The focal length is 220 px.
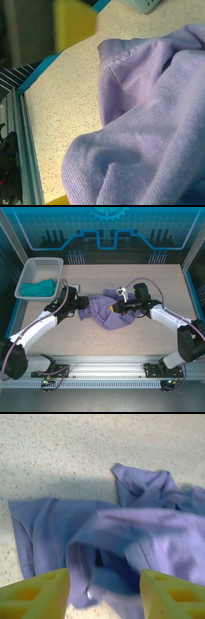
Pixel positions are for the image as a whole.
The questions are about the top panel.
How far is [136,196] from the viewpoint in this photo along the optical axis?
0.223ft

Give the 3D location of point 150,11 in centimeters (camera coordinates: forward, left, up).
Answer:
(45.3, -9.6, 18.3)

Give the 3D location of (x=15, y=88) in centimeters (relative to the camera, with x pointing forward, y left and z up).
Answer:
(71.5, 28.7, 4.5)

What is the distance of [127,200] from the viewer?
66 millimetres

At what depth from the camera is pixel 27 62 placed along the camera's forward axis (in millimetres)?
159

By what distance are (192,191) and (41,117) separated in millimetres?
408

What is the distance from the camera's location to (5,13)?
14.7 centimetres

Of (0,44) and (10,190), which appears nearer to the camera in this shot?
(0,44)

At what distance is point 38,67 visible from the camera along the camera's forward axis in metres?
0.698

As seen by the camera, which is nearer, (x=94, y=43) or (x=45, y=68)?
(x=94, y=43)

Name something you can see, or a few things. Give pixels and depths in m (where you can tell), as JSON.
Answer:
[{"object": "inside-out t-shirt", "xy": [168, 118]}, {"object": "speckled table", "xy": [68, 91], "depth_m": 0.496}]

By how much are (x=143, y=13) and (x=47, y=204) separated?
447mm

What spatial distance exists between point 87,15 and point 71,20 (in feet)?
0.048

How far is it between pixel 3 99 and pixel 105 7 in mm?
437

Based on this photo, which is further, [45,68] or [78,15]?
[45,68]

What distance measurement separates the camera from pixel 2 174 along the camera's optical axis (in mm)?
443

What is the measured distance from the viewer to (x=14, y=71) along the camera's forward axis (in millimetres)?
691

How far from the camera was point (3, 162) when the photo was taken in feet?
1.461
